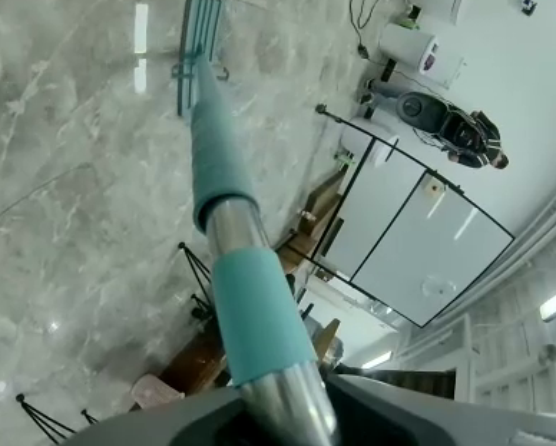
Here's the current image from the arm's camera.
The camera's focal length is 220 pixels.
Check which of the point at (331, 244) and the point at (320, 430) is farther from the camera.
The point at (331, 244).
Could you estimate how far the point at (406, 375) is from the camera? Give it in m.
2.31 meters.
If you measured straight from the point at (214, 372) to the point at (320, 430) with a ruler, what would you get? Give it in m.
1.68 meters.
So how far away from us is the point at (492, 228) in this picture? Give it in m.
1.19 meters.
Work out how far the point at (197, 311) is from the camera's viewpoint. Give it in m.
1.28 meters.
